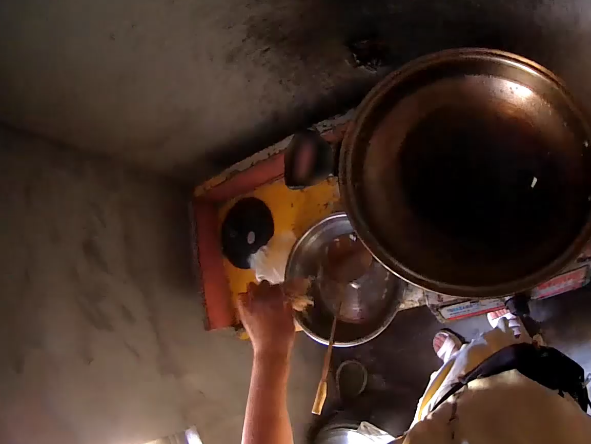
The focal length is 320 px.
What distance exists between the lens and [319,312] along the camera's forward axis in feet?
2.183

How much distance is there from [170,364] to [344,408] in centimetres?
91.9

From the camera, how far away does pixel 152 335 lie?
0.765 m

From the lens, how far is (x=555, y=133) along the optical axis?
331mm

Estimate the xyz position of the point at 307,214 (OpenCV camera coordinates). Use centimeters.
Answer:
(2.8, -1.7, 74.7)

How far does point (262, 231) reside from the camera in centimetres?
78.4

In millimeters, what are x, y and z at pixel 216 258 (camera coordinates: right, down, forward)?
(-213, 90, 812)

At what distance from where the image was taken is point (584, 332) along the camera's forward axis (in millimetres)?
874

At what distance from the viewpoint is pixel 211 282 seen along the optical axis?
2.563 feet

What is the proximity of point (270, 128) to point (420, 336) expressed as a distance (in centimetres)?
109.8

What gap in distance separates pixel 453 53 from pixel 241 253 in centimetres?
66.2

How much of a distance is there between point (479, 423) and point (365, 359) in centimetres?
122.0

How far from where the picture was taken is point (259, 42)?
498 mm

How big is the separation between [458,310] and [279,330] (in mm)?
296

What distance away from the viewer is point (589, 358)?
848mm

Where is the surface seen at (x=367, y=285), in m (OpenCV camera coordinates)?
(0.156, 0.139, 0.673)

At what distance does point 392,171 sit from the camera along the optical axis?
44.6cm
